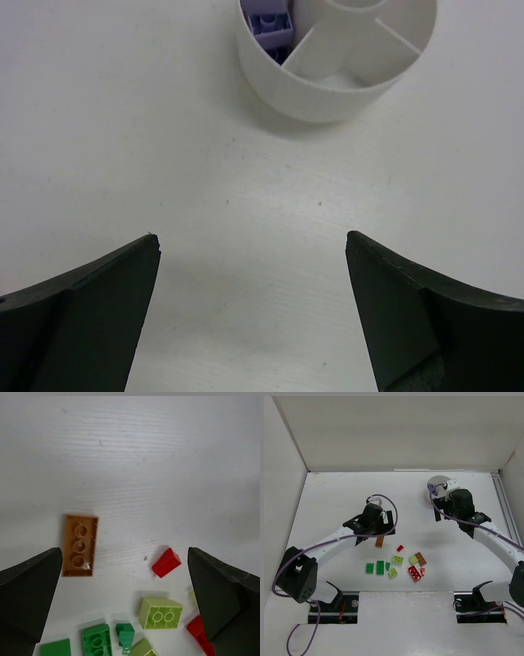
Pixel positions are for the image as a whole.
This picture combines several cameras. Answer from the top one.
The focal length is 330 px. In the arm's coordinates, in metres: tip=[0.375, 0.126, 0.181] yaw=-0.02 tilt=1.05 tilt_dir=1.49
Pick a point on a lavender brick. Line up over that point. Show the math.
Lavender brick: at (271, 20)
Going straight down, the gripper lands at: (242, 247)
Offset right in the image: about 0.019 m
Offset up in the image: about 0.168 m
Image right, in the arm's axes = (cos(yaw), sin(yaw)) = (cos(-0.02), sin(-0.02)) = (1.000, -0.020)
Image up, in the arm's axes = (-sin(yaw), cos(yaw)) = (0.020, 1.000)
Move = offset right * image right + offset up * image up = 0.019 * (1.000, -0.020) + 0.168 * (0.020, 1.000) = (0.022, 0.168) m
Target = tip + move = (0.375, 0.126) + (0.022, 0.168) = (0.397, 0.294) m
Length of the move = sqrt(0.022^2 + 0.168^2) = 0.169 m
Lined up before moving (within 0.02 m)? 0.169 >= 0.02, so no
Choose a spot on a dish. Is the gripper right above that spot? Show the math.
Dish: at (327, 90)
Going straight down, the gripper lands at: (242, 247)
Offset right in the image: about 0.055 m
Offset up in the image: about 0.103 m
Image right, in the arm's axes = (cos(yaw), sin(yaw)) = (cos(-0.02), sin(-0.02)) = (1.000, -0.020)
Image up, in the arm's axes = (-sin(yaw), cos(yaw)) = (0.020, 1.000)
Move = offset right * image right + offset up * image up = 0.055 * (1.000, -0.020) + 0.103 * (0.020, 1.000) = (0.057, 0.102) m
Target = tip + move = (0.375, 0.126) + (0.057, 0.102) = (0.432, 0.228) m
Length of the move = sqrt(0.057^2 + 0.102^2) = 0.117 m
Lined up (within 0.02 m)? 0.117 >= 0.02, so no
